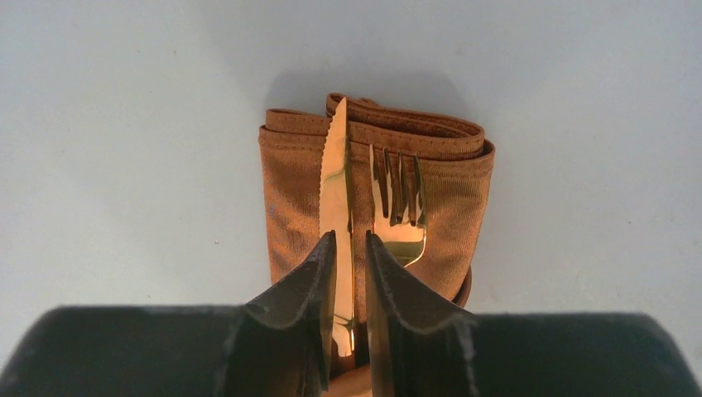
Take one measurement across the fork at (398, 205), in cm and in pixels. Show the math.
Actual span ~ 1.9 cm
Endpoints: (374, 206), (424, 204)
Apparent span = sqrt((424 - 374)**2 + (206 - 204)**2) = 50 px
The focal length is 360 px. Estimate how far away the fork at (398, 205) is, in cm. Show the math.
Distance = focal length * actual span / apparent span = 360 * 1.9 / 50 = 13.7 cm
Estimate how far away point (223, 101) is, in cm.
16.7
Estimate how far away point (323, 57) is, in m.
0.145
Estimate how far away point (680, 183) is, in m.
0.125
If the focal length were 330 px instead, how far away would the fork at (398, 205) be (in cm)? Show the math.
Distance = focal length * actual span / apparent span = 330 * 1.9 / 50 = 12.5 cm
